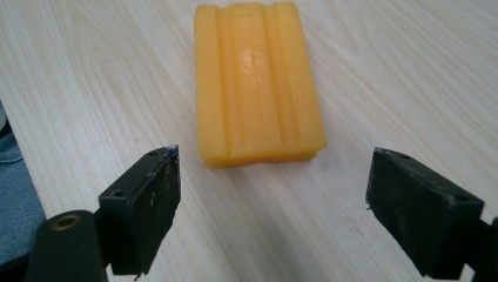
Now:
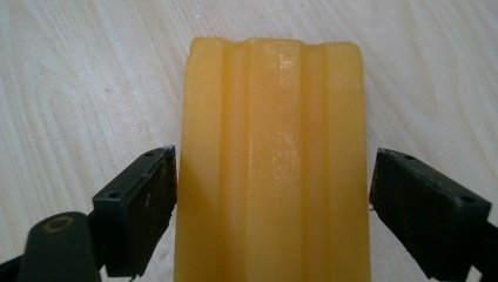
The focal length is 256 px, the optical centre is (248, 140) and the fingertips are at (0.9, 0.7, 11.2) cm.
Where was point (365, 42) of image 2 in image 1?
[302, 11]
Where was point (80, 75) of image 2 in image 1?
[118, 46]
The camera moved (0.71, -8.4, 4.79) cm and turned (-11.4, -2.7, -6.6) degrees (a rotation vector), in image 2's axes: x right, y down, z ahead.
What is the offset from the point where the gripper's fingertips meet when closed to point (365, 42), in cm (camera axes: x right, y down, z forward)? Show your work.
Same point in image 1: (302, 11)
Lens distortion: small
Without the rotation = (302, 11) rotated by (11.4, 2.7, 6.6) degrees = (343, -54)
Disparity in y = -54 - 42 = -96 px
Pixels from centre = -54 - 140 = -194 px
Depth = (focal length * move down - pixels from centre * move ahead) / disparity = (256 * (-8.4) - (-194) * 4.79) / (-96) = (-2150.4 - (-929.26)) / (-96) = -1221.14 / (-96) = 12.7 cm
Right of the camera = (x - centre x) * depth / focal length = (365 - 248) * 12.7 / 256 = 5.8 cm
Down from the camera = (y - centre y) * depth / focal length = (42 - 140) * 12.7 / 256 = -4.9 cm
From the fingertips = (right, down, depth) - fingertips = (5.8, -4.9, 12.7) - (0.9, 0.7, 11.2) = (4.9, -5.6, 1.5) cm
Between the fingers? no
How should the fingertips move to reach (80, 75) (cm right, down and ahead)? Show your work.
Same point in image 1: (118, 46)
Lens distortion: small
Without the rotation = (118, 46) rotated by (11.4, 2.7, 6.6) degrees = (136, -30)
Disparity in y = -30 - 75 = -105 px
Pixels from centre = -30 - 140 = -170 px
Depth = (focal length * move down - pixels from centre * move ahead) / disparity = (256 * (-8.4) - (-170) * 4.79) / (-105) = (-2150.4 - (-814.3)) / (-105) = -1336.1 / (-105) = 12.7 cm
Right of the camera = (x - centre x) * depth / focal length = (80 - 248) * 12.7 / 256 = -8.3 cm
Down from the camera = (y - centre y) * depth / focal length = (75 - 140) * 12.7 / 256 = -3.2 cm
From the fingertips = (right, down, depth) - fingertips = (-8.3, -3.2, 12.7) - (0.9, 0.7, 11.2) = (-9.2, -3.9, 1.5) cm
Between the fingers? no
